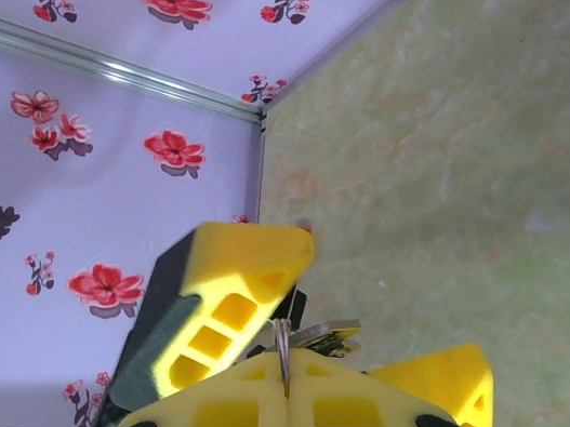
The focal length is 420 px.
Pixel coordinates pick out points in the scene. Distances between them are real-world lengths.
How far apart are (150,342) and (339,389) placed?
64mm

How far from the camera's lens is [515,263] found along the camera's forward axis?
0.339 m

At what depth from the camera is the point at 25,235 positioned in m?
0.646

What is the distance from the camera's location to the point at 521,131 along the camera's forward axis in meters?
0.354

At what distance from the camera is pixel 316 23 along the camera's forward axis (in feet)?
2.042

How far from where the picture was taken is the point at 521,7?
37.5 cm

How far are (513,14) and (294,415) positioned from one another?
0.433 metres

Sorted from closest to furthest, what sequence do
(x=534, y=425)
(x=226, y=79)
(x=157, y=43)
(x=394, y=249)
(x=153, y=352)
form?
(x=153, y=352), (x=534, y=425), (x=394, y=249), (x=157, y=43), (x=226, y=79)

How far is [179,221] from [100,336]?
235 millimetres

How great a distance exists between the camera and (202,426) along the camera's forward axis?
0.071 metres

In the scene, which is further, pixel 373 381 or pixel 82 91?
pixel 82 91

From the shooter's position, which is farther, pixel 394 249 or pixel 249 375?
pixel 394 249

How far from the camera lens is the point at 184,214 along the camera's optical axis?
78.4cm

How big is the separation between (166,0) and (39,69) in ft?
0.882

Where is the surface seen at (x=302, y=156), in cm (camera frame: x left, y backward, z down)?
(-2.7, -66.1, -9.0)

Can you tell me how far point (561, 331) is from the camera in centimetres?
30.1

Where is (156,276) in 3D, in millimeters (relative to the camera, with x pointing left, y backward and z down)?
(44, -145, 22)
